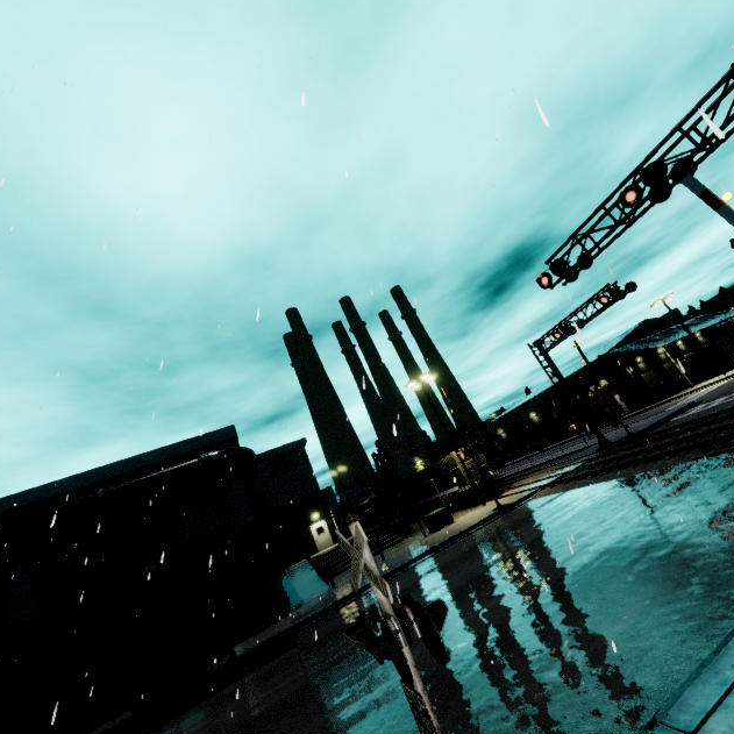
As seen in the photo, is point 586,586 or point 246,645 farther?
point 246,645

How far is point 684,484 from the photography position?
1123 cm

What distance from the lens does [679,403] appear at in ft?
115

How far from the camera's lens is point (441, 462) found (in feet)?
99.7

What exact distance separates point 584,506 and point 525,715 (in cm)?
1104

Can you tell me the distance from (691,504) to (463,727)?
8.18 meters

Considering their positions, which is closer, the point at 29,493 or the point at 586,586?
the point at 586,586

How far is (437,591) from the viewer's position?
12113 millimetres

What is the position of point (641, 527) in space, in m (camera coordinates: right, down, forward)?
(6.95, 4.08, 9.47)

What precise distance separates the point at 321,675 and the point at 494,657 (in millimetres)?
5363

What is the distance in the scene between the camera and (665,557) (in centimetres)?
736

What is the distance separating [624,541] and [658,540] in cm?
95

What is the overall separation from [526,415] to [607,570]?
6068 centimetres

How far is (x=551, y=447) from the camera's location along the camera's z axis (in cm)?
5574

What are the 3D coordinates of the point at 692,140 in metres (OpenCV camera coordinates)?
(9.18, -6.38, 10.54)

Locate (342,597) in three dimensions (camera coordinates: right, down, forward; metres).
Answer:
(-1.11, 10.44, 16.82)

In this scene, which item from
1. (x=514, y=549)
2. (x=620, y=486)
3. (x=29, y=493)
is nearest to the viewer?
(x=514, y=549)

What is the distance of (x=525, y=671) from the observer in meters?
5.86

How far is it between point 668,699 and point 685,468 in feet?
38.3

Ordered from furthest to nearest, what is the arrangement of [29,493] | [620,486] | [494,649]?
[29,493] > [620,486] > [494,649]

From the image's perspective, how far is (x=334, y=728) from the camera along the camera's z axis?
680cm

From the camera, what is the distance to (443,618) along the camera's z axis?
2645 mm

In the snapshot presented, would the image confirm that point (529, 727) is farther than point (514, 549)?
No
